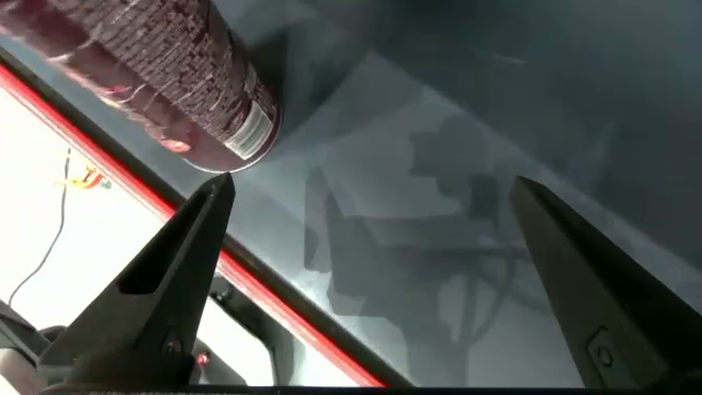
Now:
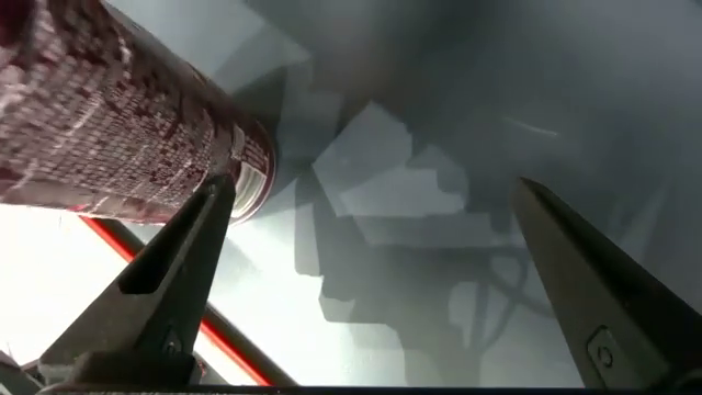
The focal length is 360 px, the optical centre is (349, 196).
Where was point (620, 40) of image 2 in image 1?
out of view
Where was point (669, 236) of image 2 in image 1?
[607, 144]
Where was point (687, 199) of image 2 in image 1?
[622, 111]
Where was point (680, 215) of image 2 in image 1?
[617, 125]
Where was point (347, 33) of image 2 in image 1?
out of view
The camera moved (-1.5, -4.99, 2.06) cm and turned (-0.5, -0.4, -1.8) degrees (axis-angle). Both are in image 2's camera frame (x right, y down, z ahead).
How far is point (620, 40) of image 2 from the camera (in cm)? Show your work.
Same point in image 1: out of view, so can't triangulate
Depth by eye ≈ 21.2 cm
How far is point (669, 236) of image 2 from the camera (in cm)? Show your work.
Same point in image 1: (607, 144)
Lens distortion: small
With the camera's turn undone = (607, 144) rotated by (0.5, 0.4, 1.8) degrees = (613, 149)
Disparity in y = 149 − 236 = -87 px
Pixels from centre = 149 − 196 = -47 px
Depth = (focal length × move down − pixels from centre × move ahead) ÷ disparity = (360 × (-4.99) − (-47) × 2.06) ÷ (-87) = (-1796.4 − (-96.82)) ÷ (-87) = -1699.58 ÷ (-87) = 19.5 cm
